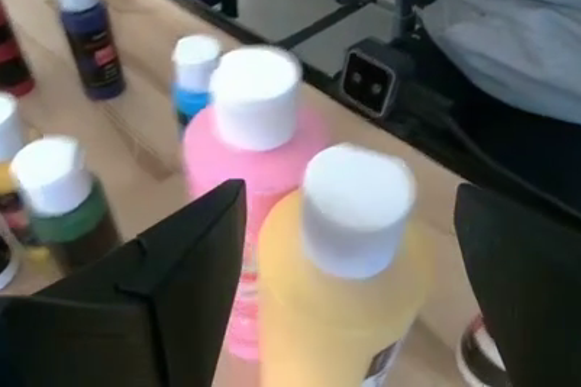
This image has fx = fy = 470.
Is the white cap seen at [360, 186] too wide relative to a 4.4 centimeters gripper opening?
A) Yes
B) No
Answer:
B
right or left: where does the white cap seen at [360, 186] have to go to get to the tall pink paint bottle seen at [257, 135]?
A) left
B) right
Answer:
A
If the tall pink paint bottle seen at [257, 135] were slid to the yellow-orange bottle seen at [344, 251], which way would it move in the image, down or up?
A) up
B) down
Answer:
B
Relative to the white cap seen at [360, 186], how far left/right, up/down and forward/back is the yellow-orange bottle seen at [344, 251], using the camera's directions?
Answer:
Left 0.4 centimeters / down 1.5 centimeters / back 0.1 centimeters.
